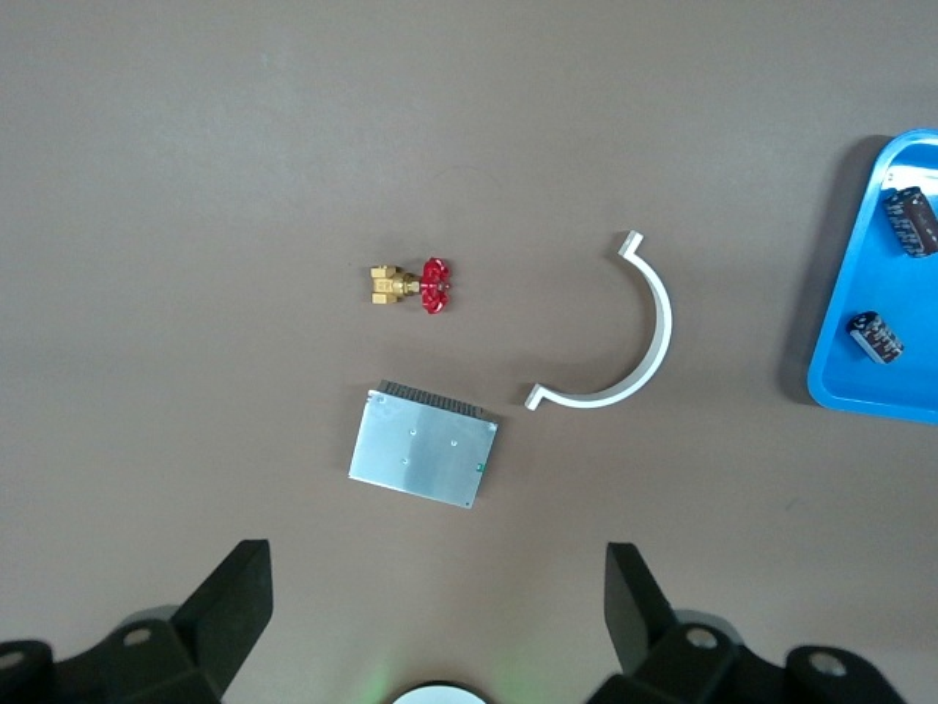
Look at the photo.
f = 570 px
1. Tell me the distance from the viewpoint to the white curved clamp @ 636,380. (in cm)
Around 55.8 centimetres.
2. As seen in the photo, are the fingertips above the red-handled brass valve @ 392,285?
No.
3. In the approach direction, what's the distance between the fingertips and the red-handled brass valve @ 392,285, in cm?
Around 38.0 centimetres.
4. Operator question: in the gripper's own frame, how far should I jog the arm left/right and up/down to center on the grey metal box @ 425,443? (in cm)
3.8 centimetres to the left and 5.7 centimetres down.
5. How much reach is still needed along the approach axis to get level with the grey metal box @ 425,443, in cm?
Around 39.3 centimetres.
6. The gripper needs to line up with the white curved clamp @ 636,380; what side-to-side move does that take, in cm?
17.0 centimetres to the right.
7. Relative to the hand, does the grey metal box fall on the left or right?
Left.
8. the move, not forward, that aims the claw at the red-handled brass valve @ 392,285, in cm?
6.7 centimetres to the left and 9.8 centimetres up.
